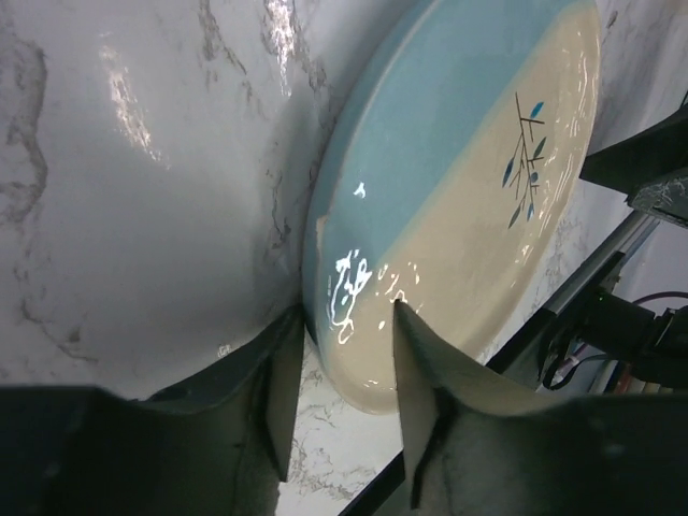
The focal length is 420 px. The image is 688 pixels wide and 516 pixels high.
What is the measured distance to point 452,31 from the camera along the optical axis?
0.139 metres

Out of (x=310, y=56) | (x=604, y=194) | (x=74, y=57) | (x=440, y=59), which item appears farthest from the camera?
(x=604, y=194)

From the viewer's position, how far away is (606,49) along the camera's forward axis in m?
0.253

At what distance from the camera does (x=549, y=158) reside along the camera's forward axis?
0.782ft

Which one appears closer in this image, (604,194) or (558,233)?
(558,233)

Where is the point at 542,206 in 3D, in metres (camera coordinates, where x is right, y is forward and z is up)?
(0.119, 0.259, 0.033)

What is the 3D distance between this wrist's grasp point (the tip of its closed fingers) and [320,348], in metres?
0.016

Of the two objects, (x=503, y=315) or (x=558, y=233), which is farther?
(x=558, y=233)

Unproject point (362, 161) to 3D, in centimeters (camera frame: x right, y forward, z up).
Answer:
(0.4, 13.6, 3.2)

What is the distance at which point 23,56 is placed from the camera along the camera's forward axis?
0.244 feet

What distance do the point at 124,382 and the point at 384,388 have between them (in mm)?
120

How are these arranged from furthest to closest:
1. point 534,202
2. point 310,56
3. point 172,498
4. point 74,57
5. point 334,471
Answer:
point 534,202 > point 334,471 > point 310,56 > point 74,57 > point 172,498

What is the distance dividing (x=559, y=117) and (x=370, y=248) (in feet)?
0.472

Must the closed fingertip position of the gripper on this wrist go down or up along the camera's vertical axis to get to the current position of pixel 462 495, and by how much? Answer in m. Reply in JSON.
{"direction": "down", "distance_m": 0.017}

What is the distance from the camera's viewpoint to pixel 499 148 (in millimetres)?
191

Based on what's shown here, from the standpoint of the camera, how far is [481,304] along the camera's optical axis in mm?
251

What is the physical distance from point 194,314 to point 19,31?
0.075 metres

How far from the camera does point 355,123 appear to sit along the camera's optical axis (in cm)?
12.7

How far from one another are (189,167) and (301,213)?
0.132ft

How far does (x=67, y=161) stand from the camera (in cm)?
8.5

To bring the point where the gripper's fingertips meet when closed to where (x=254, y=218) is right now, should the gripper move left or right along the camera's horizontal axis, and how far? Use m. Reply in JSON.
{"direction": "left", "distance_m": 0.026}

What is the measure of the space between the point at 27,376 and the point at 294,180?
8.3 cm

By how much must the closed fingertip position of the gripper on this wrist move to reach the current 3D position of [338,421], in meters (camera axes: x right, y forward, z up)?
(-0.004, 0.055, -0.060)

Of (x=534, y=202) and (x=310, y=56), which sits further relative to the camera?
(x=534, y=202)

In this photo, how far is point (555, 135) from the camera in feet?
0.753

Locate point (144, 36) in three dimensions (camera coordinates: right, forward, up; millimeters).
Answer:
(-42, 86, 46)
